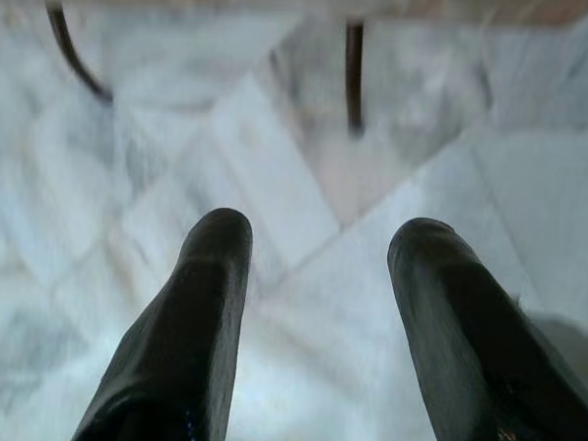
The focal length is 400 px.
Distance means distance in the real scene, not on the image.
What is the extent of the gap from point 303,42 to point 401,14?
0.34m

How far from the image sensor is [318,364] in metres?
0.67

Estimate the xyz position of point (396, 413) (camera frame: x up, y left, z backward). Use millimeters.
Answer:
(-314, -166, -646)

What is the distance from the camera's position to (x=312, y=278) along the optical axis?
673 millimetres

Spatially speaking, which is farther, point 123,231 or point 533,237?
point 123,231

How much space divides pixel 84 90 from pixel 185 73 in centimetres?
21.9

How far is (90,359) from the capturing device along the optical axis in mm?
771

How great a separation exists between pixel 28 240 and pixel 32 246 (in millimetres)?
17

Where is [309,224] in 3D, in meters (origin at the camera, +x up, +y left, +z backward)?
(-0.007, -0.026, -0.674)

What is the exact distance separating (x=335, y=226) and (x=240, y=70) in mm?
326

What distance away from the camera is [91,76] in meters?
0.73

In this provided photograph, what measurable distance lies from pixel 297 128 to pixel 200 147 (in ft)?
0.59

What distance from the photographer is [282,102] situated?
2.254 ft

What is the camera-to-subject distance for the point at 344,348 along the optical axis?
26.09 inches

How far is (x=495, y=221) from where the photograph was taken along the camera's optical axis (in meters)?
0.61

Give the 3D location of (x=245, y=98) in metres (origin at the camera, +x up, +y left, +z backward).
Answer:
(0.215, 0.085, -0.704)

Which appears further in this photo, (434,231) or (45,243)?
(45,243)

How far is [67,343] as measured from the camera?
0.78 metres

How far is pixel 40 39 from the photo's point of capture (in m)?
0.81

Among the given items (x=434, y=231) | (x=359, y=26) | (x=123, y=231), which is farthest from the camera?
(x=123, y=231)

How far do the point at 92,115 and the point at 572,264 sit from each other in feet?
2.88

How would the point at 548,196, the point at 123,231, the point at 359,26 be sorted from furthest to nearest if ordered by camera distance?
the point at 123,231 → the point at 548,196 → the point at 359,26
